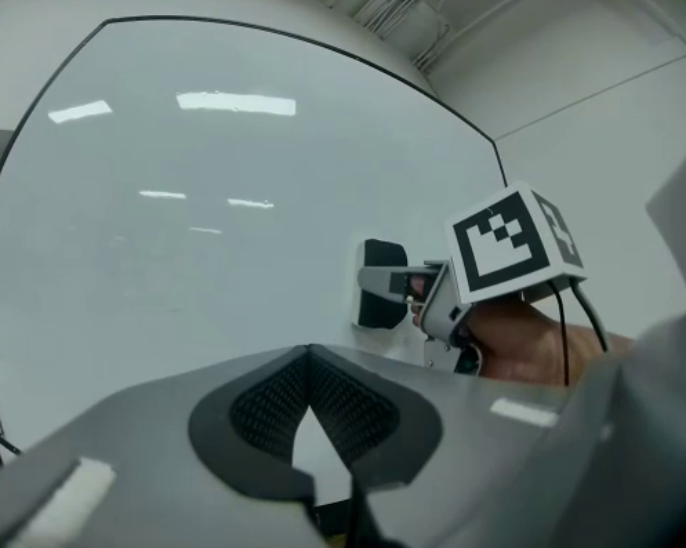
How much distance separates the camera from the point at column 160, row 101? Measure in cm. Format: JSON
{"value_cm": 16.3}
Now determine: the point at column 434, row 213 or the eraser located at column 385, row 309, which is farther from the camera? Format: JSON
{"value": "point at column 434, row 213"}
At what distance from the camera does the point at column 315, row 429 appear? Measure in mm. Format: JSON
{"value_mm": 243}
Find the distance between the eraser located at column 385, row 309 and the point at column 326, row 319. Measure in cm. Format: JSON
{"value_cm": 7.5}
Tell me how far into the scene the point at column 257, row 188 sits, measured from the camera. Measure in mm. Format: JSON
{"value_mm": 229}
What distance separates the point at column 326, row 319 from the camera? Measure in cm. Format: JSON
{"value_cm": 26.1}
